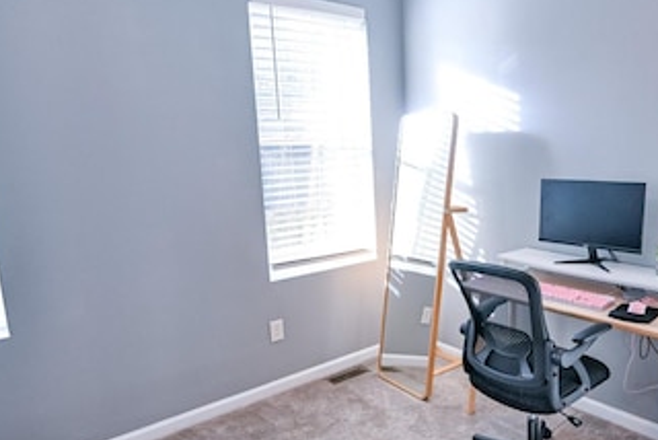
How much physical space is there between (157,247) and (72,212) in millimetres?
381

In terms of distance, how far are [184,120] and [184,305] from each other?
95 cm

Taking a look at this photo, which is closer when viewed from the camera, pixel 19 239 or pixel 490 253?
pixel 19 239

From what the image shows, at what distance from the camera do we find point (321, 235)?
3229 mm

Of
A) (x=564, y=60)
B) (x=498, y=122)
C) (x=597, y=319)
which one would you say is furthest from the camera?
(x=498, y=122)

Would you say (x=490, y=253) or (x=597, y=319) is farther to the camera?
(x=490, y=253)

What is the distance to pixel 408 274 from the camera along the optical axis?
3104mm

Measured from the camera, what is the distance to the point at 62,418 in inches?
101

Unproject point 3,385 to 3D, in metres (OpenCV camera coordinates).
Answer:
(-1.30, 0.70, 2.45)

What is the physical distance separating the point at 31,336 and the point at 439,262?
1942mm

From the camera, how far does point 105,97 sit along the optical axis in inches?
100

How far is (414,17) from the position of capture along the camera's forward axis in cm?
321

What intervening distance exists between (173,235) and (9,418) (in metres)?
0.99

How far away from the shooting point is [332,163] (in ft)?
10.5

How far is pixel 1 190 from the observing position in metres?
2.39

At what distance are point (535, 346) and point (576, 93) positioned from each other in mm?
1357

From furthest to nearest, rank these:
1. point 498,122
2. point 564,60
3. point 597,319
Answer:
point 498,122
point 564,60
point 597,319

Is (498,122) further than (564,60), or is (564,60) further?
(498,122)

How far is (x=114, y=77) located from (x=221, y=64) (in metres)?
0.50

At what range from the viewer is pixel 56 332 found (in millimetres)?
2528

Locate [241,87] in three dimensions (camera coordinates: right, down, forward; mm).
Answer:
(-412, -710, 2849)

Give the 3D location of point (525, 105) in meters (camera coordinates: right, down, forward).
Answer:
(1.10, -0.63, 2.55)

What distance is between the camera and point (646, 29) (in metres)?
1.95
